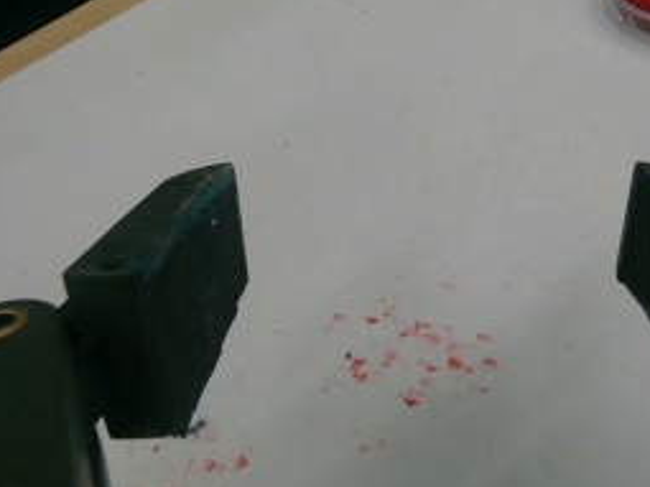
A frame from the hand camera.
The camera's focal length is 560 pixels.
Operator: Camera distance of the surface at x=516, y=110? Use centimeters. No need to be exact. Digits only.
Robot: 21
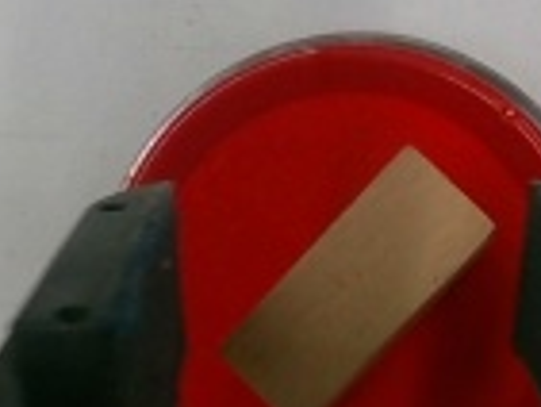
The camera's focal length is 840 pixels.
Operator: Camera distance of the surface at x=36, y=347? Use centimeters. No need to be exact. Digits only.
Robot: 7
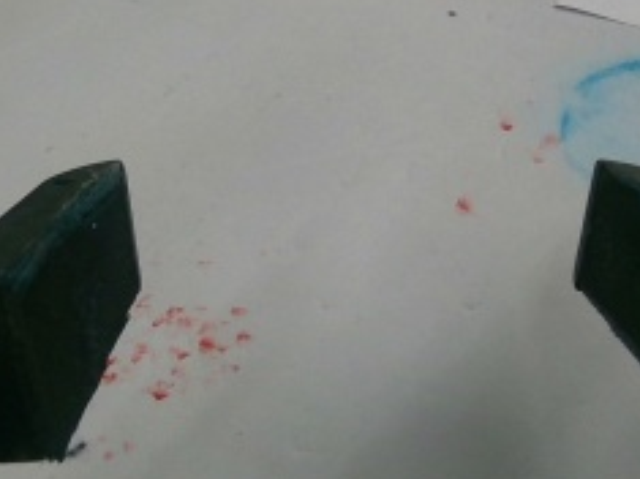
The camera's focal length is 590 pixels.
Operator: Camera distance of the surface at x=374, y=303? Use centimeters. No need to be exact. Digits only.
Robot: 15
